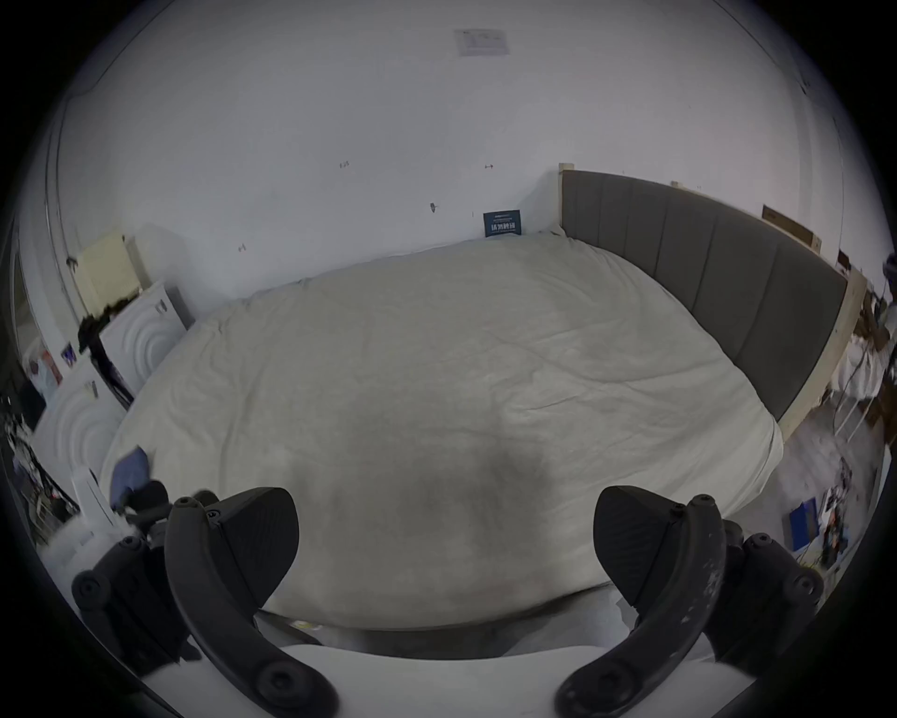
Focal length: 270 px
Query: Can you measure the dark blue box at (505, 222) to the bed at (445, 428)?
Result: 108.7 cm
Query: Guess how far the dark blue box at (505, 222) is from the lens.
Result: 112.8 cm
